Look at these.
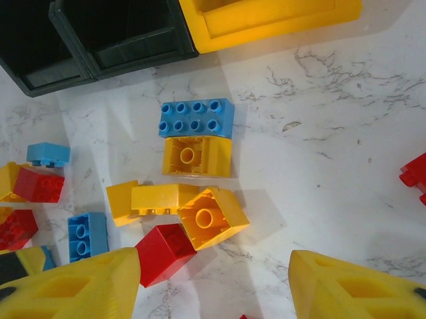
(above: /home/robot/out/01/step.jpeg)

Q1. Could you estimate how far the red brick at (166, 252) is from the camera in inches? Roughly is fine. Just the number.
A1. 8

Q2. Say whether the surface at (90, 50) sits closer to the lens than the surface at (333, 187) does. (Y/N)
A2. N

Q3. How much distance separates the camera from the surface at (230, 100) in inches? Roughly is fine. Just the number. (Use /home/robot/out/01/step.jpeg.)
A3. 9

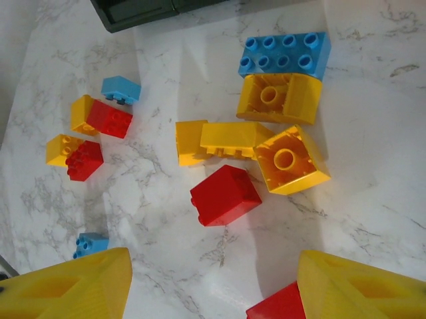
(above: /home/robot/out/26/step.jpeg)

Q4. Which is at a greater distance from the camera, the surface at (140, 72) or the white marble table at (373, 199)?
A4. surface at (140, 72)

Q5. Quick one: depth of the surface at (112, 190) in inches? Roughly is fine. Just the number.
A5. 12

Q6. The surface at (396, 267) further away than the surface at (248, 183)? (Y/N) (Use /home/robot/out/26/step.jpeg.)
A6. N

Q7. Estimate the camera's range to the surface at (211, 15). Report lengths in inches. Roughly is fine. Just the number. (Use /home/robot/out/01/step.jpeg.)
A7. 8

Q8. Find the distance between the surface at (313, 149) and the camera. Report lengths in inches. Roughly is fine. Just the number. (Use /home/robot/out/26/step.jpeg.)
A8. 6

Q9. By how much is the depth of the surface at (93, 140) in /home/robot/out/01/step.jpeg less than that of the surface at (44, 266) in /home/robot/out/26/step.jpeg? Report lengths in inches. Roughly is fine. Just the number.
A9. 3

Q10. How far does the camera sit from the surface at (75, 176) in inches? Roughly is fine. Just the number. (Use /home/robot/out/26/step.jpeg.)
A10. 13

